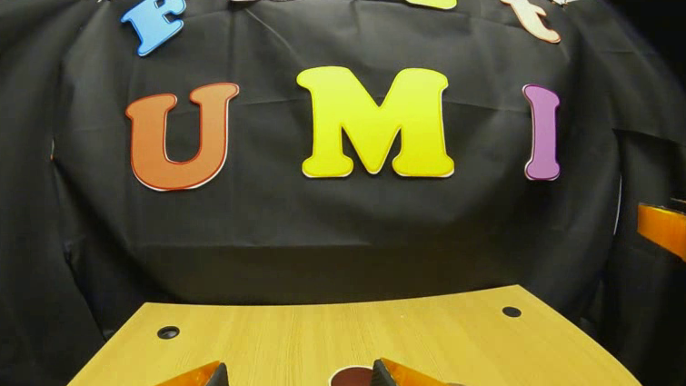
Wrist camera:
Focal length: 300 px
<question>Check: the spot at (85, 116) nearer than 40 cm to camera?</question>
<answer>no</answer>
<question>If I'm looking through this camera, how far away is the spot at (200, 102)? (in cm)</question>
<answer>Roughly 60.8 cm from the viewpoint.</answer>
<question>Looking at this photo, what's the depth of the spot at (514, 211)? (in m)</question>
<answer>Depth: 0.659 m.</answer>
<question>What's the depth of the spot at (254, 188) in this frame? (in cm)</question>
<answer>Depth: 61.3 cm.</answer>
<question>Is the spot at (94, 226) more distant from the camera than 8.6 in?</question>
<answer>yes</answer>
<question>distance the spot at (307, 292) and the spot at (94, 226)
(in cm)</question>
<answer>Around 59.7 cm.</answer>
